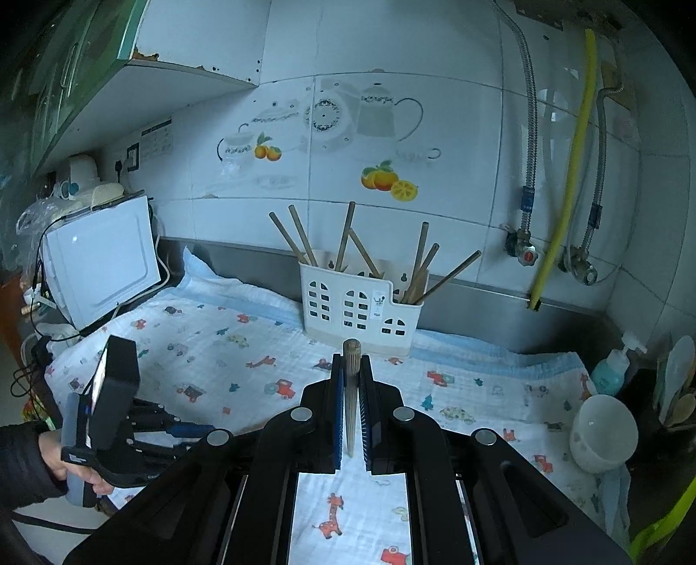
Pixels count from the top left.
depth at the surface at (231,337):
44.9cm
distance camera to the surface at (366,129):
39.3cm
line length the surface at (358,268) to the surface at (231,337):
25.8cm
the surface at (358,268) range from camera:
44.2cm
farther-by the surface at (249,144) vs the surface at (460,98):
13.9cm
distance camera to the surface at (137,276):
53.2cm
measured distance the surface at (460,98) to the surface at (366,129):
17.3cm
